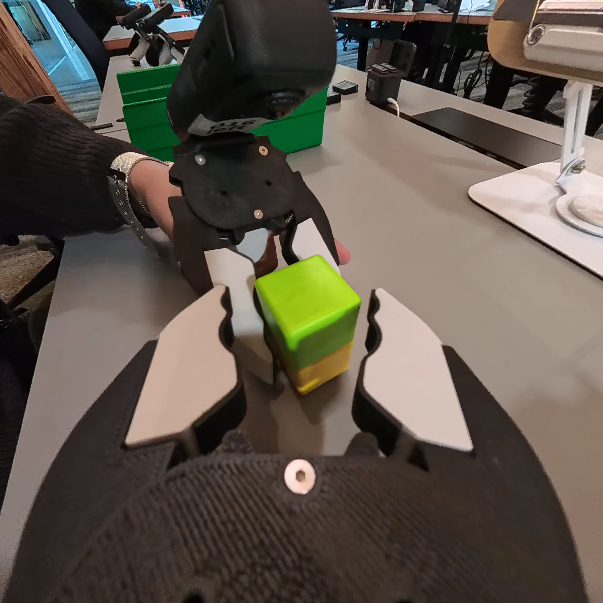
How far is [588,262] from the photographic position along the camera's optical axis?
233 millimetres

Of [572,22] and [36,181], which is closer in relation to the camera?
[572,22]

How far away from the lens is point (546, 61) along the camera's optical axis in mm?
204

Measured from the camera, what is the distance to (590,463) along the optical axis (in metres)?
0.14

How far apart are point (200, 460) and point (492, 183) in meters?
0.42

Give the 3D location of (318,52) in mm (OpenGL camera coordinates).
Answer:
(6, 83, -85)

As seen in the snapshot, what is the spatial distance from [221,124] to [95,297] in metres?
0.22

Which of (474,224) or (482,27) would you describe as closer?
(474,224)

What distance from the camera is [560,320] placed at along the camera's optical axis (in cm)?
20.2

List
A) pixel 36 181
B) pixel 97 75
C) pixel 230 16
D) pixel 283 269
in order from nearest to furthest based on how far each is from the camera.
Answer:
pixel 230 16
pixel 283 269
pixel 36 181
pixel 97 75

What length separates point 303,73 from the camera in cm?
8.5

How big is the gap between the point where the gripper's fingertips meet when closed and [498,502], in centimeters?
11.3

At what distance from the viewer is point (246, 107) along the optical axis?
9.9cm

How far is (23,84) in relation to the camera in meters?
1.19

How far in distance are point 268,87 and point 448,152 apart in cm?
42.5

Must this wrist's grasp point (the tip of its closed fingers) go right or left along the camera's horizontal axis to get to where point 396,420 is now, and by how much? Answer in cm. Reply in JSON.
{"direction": "right", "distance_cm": 2.5}

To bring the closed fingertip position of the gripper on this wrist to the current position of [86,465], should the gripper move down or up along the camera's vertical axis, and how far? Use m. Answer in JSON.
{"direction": "down", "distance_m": 0.043}

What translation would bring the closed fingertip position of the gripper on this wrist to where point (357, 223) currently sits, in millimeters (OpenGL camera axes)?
(66, 84, -151)

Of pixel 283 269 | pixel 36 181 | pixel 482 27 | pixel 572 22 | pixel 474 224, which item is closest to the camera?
pixel 283 269

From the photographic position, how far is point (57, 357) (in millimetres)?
207

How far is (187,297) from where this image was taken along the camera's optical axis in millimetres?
240

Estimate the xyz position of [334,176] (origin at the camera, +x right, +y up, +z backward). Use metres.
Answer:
(0.048, 0.183, -0.370)

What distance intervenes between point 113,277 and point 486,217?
415mm

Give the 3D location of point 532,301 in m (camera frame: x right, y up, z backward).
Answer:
(0.196, 0.000, -0.214)

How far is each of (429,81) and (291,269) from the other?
7.852ft

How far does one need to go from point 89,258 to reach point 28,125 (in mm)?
123

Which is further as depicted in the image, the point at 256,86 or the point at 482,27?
the point at 482,27
